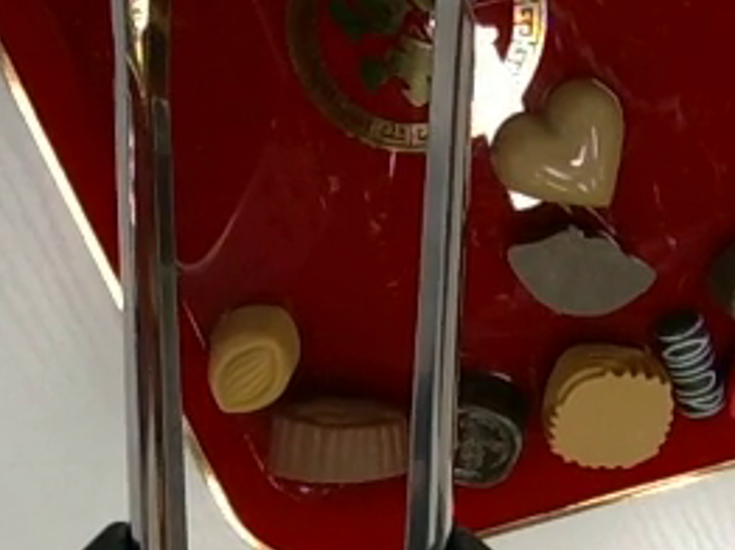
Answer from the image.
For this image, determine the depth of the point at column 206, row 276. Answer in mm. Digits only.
268

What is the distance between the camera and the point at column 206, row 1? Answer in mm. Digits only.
245

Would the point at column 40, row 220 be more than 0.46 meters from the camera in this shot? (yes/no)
No.

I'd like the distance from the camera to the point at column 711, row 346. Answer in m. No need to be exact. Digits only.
0.27

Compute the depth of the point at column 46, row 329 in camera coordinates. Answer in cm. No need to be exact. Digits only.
28

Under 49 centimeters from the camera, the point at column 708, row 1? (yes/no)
Yes.

